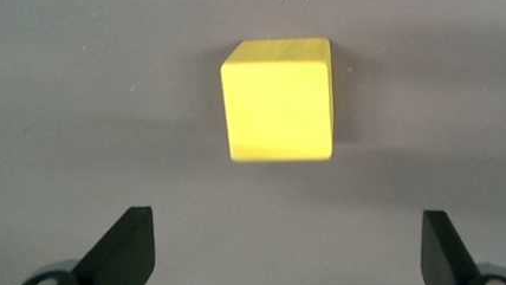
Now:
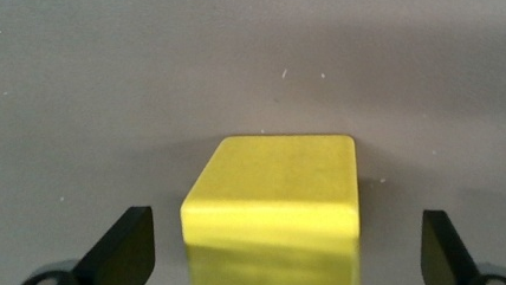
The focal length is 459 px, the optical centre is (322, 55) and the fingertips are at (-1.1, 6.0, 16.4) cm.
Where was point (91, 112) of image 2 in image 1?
[151, 28]
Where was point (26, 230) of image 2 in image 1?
[107, 113]
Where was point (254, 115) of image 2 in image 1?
[262, 25]
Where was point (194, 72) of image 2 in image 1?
out of view
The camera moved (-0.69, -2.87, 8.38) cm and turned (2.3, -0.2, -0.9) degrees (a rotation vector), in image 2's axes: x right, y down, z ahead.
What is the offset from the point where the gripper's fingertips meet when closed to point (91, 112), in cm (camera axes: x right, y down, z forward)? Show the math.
Same point in image 1: (151, 28)
Lens distortion: small
With the camera's turn undone = (151, 28) rotated by (-2.3, 0.2, 0.9) degrees = (153, 44)
Disparity in y = 44 - 112 = -68 px
Pixels from centre = 44 - 55 = -11 px
Depth = (focal length * move down - pixels from centre * move ahead) / disparity = (459 * (-2.87) - (-11) * 8.38) / (-68) = (-1317.33 - (-92.18)) / (-68) = -1225.15 / (-68) = 18.0 cm
Right of the camera = (x - centre x) * depth / focal length = (91 - 322) * 18.0 / 459 = -9.1 cm
Down from the camera = (y - centre y) * depth / focal length = (112 - 55) * 18.0 / 459 = 2.2 cm
Offset = (right, down, depth) - fingertips = (-9.1, 2.2, 18.0) - (-1.1, 6.0, 16.4) = (-8.0, -3.8, 1.6) cm
Between the fingers? no
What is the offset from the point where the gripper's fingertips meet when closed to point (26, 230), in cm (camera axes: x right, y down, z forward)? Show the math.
Same point in image 1: (107, 113)
Lens distortion: small
With the camera's turn undone = (107, 113) rotated by (-2.3, 0.2, 0.9) degrees = (107, 128)
Disparity in y = 128 - 230 = -102 px
Pixels from centre = 128 - 55 = 73 px
Depth = (focal length * move down - pixels from centre * move ahead) / disparity = (459 * (-2.87) - 73 * 8.38) / (-102) = (-1317.33 - 611.74) / (-102) = -1929.07 / (-102) = 18.9 cm
Right of the camera = (x - centre x) * depth / focal length = (26 - 322) * 18.9 / 459 = -12.2 cm
Down from the camera = (y - centre y) * depth / focal length = (230 - 55) * 18.9 / 459 = 7.2 cm
Offset = (right, down, depth) - fingertips = (-12.2, 7.2, 18.9) - (-1.1, 6.0, 16.4) = (-11.1, 1.2, 2.5) cm
Between the fingers? no
